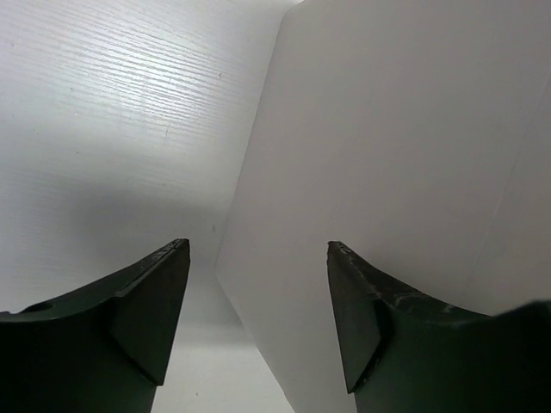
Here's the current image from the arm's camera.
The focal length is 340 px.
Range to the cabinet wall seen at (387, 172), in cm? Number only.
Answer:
14.8
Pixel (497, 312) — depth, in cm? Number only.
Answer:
9.9
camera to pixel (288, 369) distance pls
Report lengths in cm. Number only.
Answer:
18.7
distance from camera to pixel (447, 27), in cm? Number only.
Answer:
13.2
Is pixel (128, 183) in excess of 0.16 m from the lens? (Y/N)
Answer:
Y
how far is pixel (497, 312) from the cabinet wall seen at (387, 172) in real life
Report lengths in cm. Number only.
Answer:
7.0
